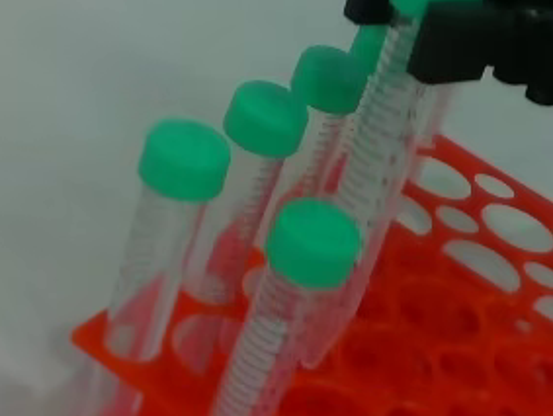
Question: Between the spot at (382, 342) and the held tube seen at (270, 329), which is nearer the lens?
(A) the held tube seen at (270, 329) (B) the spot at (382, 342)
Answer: (A)

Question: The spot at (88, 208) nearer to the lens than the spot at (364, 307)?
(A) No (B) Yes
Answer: (A)

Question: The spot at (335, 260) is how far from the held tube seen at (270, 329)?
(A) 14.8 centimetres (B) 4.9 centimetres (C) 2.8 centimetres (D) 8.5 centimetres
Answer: (C)

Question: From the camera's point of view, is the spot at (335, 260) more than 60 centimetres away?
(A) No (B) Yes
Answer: (A)

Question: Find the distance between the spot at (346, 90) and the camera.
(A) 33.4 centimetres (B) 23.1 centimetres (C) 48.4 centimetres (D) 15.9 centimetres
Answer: (A)

